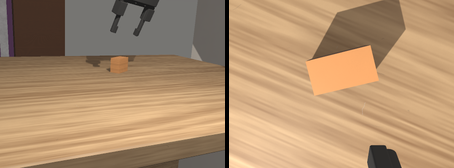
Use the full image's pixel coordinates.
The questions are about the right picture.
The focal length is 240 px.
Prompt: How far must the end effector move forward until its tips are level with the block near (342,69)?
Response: 2.8 inches

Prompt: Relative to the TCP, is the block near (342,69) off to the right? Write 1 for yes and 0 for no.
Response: 1

